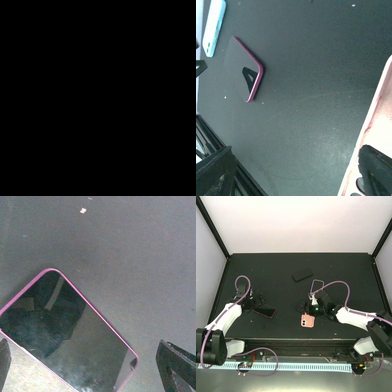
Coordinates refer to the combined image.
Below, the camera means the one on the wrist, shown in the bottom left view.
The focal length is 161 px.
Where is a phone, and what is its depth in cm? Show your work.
Pixel: (66, 334)
Edge pixels: (42, 366), (99, 312)
Span in pixels = √((99 − 42)² + (366 − 312)²) = 79 px
True span ≈ 7.4 cm
Distance = focal length × true span / span in pixels = 161 × 7.4 / 79 = 15.1 cm
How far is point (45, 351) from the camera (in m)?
0.144
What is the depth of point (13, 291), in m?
0.137
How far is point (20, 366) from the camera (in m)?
0.144
